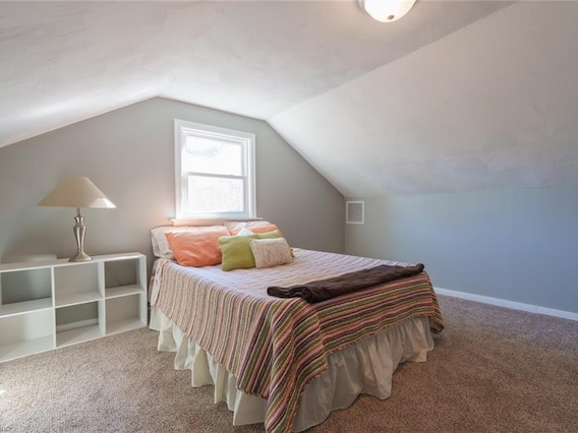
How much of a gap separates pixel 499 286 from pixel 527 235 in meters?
0.66

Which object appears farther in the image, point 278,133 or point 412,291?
point 278,133

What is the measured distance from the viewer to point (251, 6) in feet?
5.35

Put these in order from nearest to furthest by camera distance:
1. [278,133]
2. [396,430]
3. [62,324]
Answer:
[396,430], [62,324], [278,133]

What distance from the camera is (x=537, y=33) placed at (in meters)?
1.67

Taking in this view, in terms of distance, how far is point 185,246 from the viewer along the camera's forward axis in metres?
2.58

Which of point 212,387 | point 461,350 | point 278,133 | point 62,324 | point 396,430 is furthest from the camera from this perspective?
point 278,133

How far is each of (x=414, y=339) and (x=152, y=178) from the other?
2.92 m

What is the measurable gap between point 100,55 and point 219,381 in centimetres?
184

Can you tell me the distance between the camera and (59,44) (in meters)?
1.12

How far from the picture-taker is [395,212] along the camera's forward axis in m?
4.08

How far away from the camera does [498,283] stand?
122 inches

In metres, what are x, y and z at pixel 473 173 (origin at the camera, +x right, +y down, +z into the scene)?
(2.08, -0.49, 3.02)

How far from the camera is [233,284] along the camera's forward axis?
1.88m

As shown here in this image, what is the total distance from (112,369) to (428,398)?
6.91ft

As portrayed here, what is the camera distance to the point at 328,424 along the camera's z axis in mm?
1443

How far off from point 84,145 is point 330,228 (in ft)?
11.0

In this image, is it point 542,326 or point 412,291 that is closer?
point 412,291

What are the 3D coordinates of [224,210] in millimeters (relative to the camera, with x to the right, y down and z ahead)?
(-810, -71, 3532)

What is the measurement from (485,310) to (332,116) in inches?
109

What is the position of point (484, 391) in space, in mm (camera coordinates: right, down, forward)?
(1192, 1066, 1630)

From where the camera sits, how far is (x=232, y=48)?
2.08 m

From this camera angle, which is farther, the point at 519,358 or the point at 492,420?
the point at 519,358
